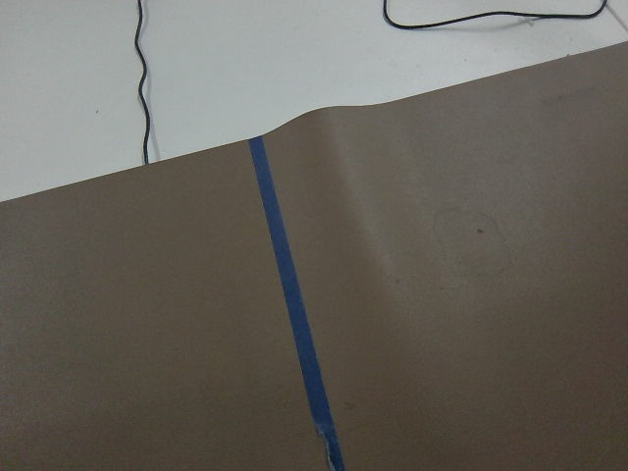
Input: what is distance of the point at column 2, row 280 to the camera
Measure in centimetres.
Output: 30
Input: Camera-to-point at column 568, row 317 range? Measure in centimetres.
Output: 25
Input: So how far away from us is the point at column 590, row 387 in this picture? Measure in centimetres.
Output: 24
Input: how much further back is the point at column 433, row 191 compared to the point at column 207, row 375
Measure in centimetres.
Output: 4
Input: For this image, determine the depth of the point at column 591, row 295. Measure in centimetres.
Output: 26
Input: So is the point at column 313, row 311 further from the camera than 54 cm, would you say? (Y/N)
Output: N
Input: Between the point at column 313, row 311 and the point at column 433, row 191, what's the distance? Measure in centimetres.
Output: 11
